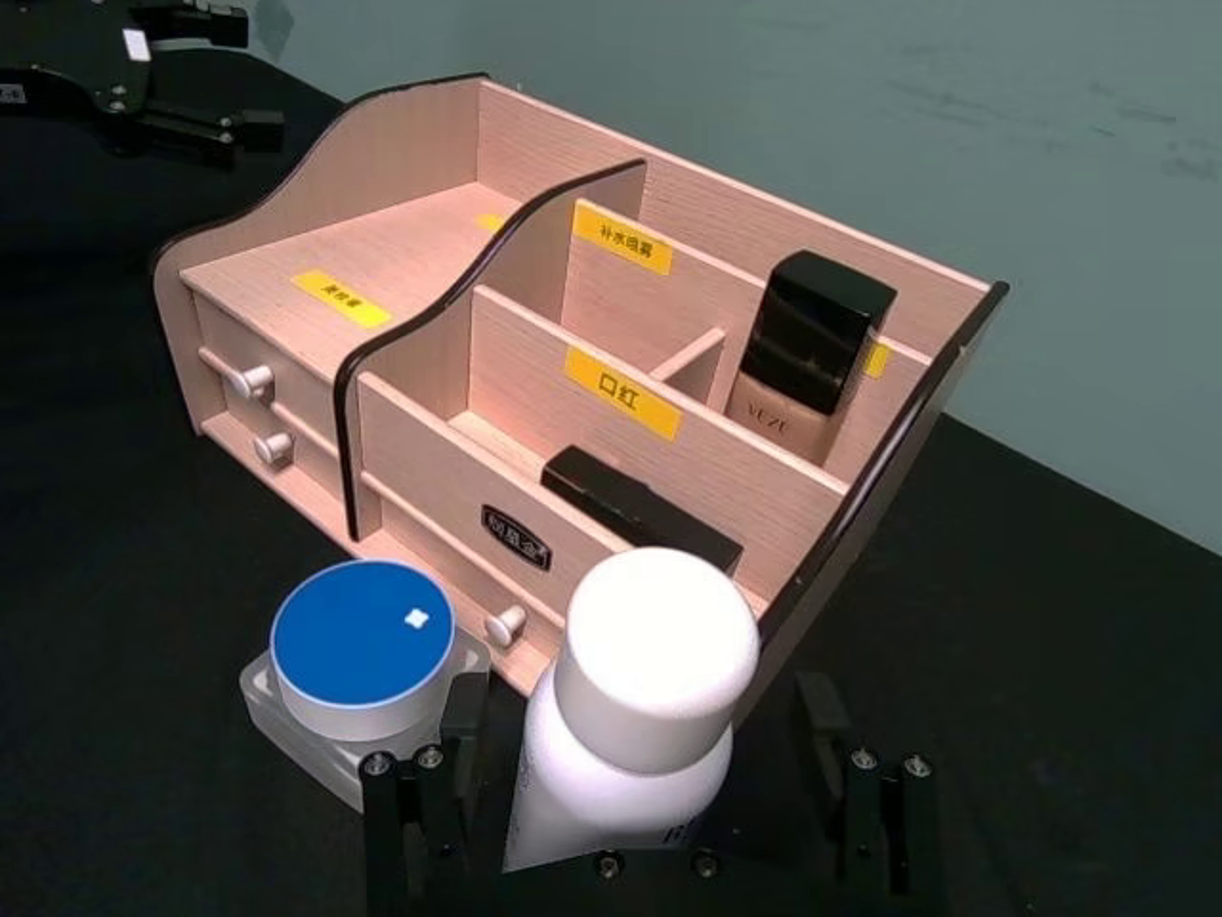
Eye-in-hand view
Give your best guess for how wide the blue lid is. 5.3 cm
